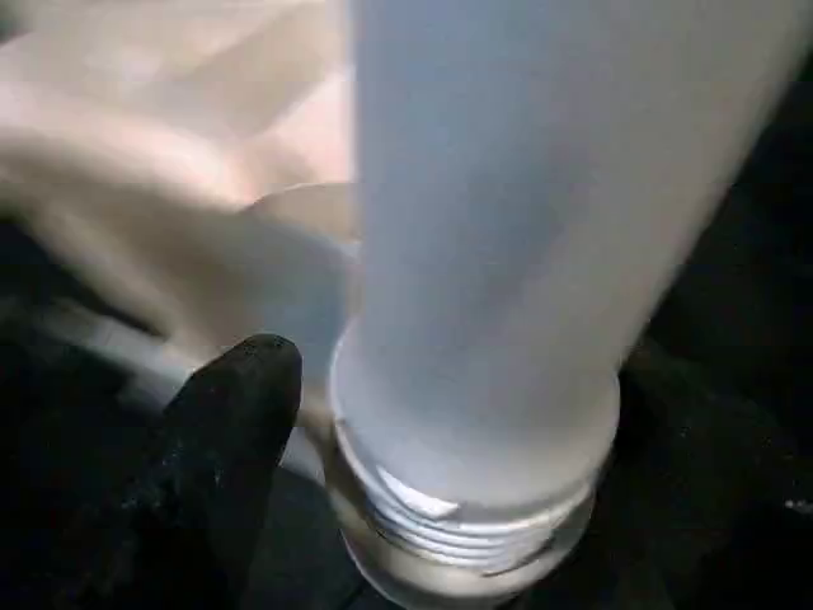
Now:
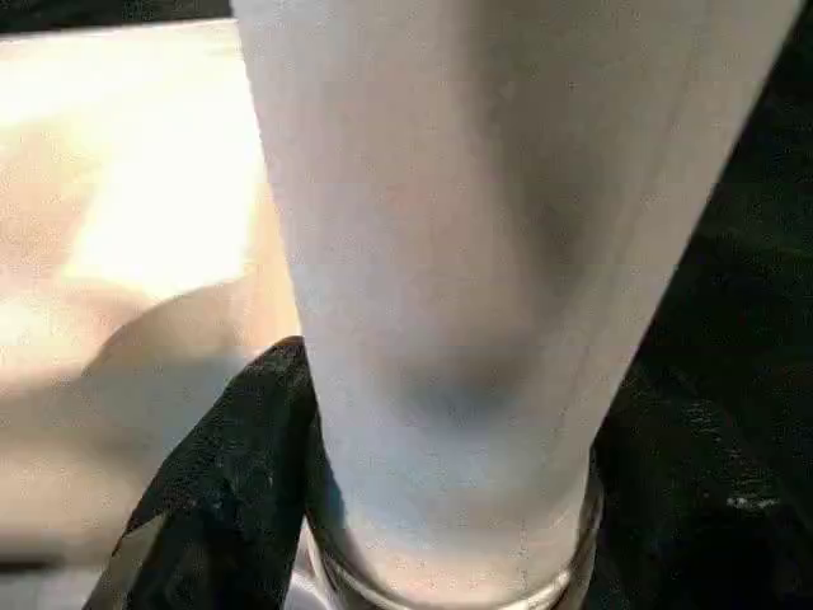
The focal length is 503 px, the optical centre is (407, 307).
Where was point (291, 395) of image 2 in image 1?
on the gripper
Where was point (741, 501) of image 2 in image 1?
on the gripper
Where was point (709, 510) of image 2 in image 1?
on the gripper
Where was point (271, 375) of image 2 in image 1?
on the gripper
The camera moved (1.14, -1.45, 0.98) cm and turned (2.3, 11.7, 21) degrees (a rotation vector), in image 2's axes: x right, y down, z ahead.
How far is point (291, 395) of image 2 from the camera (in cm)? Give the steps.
Same point in image 1: it moves with the camera, so can't triangulate
Depth by eye ≈ 8.2 cm
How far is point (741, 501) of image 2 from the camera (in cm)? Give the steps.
Same point in image 1: it moves with the camera, so can't triangulate
Depth by eye ≈ 5.9 cm
